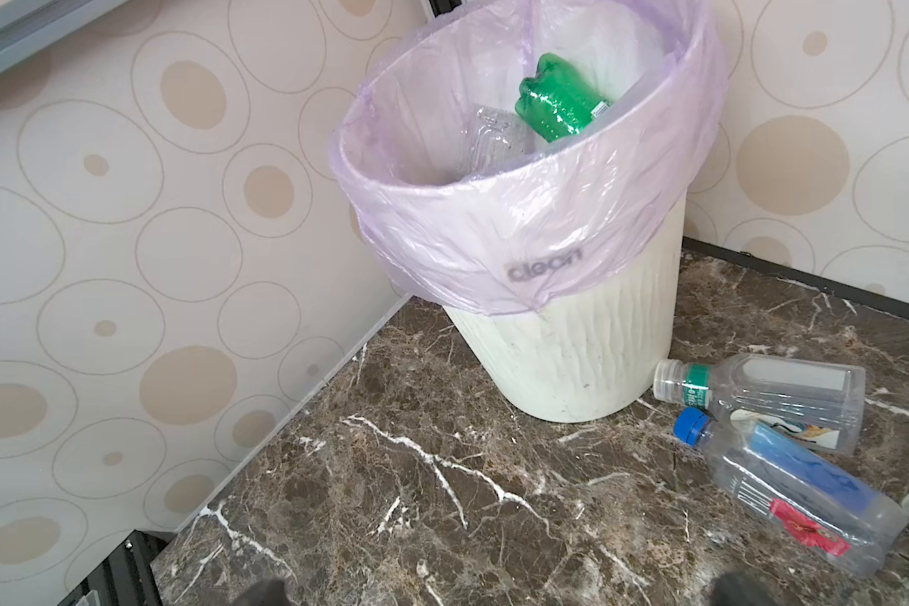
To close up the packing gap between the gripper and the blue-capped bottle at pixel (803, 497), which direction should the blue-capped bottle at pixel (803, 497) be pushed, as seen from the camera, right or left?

left

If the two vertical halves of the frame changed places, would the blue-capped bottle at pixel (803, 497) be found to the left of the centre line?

yes

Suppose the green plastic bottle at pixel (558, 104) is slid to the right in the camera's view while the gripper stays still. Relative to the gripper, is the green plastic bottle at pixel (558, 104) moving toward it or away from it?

away from it

